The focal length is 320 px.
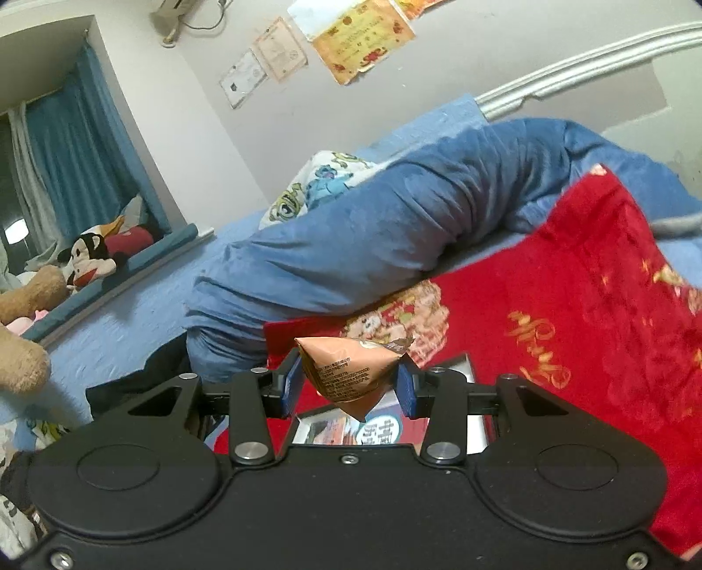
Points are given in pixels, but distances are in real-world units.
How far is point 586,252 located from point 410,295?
0.42 m

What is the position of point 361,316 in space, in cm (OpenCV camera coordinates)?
(3.1, 10.5, 83.9)

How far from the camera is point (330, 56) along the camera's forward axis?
43.66 inches

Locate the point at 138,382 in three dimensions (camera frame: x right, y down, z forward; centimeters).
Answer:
(-58.0, 29.3, 73.0)

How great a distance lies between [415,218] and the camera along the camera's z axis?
2.352ft

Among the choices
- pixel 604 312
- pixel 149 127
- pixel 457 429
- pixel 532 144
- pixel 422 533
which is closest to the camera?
pixel 422 533

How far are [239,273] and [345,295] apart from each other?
29.6cm

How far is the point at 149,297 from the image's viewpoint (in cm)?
105.2

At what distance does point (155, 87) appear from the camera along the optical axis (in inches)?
48.07

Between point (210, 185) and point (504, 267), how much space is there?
1.29m

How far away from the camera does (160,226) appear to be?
1.29 metres

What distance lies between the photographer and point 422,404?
0.304 ft

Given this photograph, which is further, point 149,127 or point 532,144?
point 149,127

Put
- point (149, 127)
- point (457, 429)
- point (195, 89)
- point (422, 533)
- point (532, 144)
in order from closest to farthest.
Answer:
point (422, 533)
point (457, 429)
point (532, 144)
point (149, 127)
point (195, 89)

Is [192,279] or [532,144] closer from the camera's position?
[532,144]

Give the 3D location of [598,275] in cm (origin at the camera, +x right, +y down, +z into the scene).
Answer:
(41.3, -0.1, 42.6)

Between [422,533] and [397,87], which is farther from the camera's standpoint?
[397,87]

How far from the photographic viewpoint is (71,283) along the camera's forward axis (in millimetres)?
963

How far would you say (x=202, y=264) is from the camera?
1.26 metres

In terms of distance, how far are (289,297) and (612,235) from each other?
73.3 centimetres

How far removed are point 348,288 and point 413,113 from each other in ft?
2.47

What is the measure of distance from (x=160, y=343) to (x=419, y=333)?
942 millimetres

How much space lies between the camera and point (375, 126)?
119.7 centimetres
